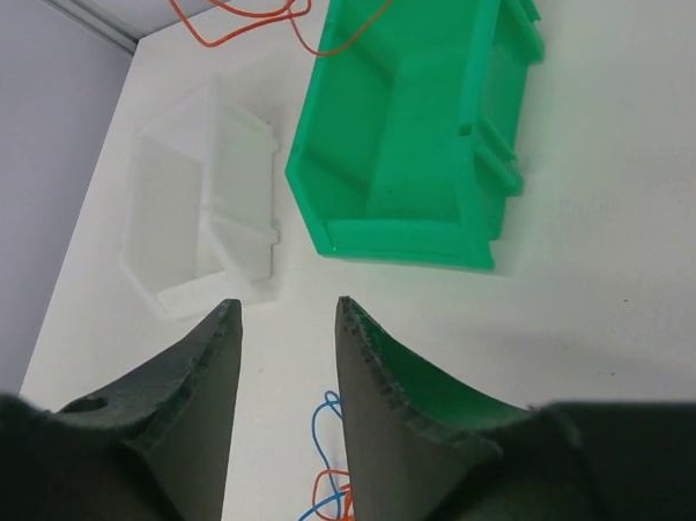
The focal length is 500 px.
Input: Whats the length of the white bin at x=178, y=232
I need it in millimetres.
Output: 189 mm.
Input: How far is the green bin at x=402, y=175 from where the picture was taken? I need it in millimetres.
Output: 352 mm.
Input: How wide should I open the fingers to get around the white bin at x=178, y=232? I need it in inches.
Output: 5 in.
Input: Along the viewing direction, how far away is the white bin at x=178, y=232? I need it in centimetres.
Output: 47 cm.
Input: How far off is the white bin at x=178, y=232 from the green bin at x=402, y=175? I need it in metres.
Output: 0.22 m.
